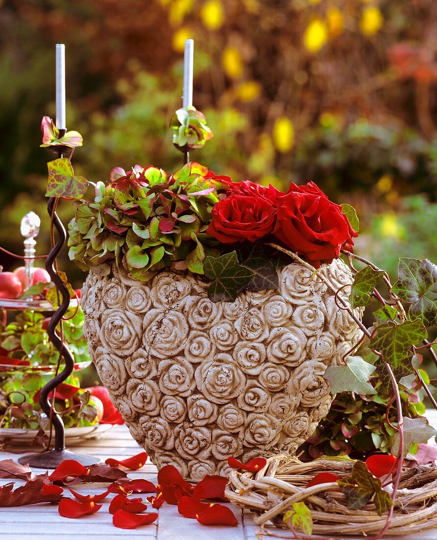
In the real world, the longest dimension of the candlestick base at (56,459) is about 9.5 cm.
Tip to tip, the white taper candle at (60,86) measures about 10.0 cm.
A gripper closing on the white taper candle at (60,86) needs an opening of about 1.0 cm.
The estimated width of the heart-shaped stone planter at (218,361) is 26.6 cm.
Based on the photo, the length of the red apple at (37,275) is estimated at 4.9 cm.
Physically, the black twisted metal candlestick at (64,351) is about 39.8 cm in length.
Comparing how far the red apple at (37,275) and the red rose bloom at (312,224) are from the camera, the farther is the red apple.
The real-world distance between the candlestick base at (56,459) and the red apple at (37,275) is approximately 25.9 cm.
